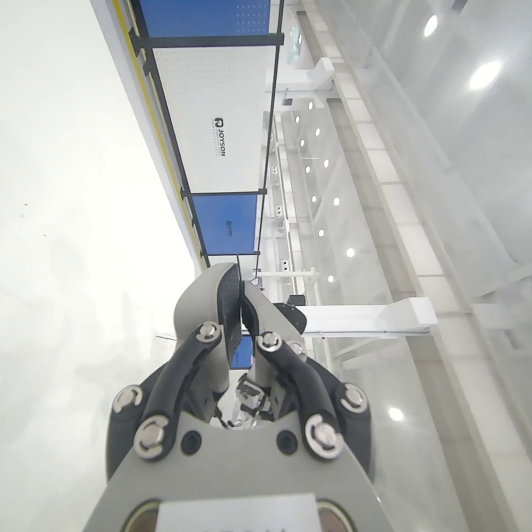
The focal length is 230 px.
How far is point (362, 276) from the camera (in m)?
4.51
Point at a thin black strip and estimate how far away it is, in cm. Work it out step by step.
Location: (270, 39)
Opposite edges: (133, 43), (283, 39)
Apparent size = √((283 − 133)² + (43 − 39)²) = 150 px
Actual size ≈ 102.0 cm
Distance = focal length × actual size / apparent size = 230 × 102.0 / 150 = 156.4 cm
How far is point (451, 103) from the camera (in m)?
3.13
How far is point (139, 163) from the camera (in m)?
0.41
